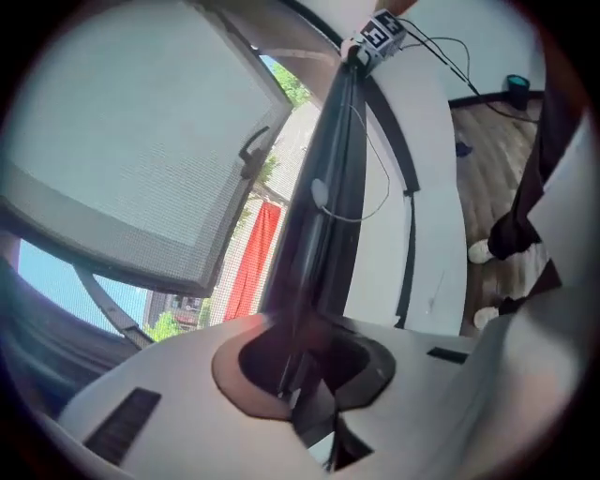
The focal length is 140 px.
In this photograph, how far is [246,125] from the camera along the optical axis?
37.5 centimetres

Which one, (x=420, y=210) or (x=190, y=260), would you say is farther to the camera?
(x=420, y=210)

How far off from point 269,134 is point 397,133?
62.8cm

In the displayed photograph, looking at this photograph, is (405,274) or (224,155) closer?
(224,155)

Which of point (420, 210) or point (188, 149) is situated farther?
point (420, 210)

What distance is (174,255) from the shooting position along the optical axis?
0.265m

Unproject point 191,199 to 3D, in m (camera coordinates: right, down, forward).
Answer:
(-0.266, -0.098, 0.288)

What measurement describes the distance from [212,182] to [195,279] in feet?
0.857

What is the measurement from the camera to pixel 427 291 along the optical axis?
603 mm

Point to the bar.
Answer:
(324, 187)

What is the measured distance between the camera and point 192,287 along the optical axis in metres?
0.296

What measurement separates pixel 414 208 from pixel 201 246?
113.3 centimetres

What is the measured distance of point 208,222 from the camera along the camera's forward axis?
13.16 inches

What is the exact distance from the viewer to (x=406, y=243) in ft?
2.490

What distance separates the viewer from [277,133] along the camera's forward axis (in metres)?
0.453

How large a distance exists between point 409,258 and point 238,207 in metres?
0.926

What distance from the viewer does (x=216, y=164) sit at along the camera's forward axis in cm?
32.5

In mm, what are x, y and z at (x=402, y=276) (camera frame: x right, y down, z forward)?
(611, 222, 724)
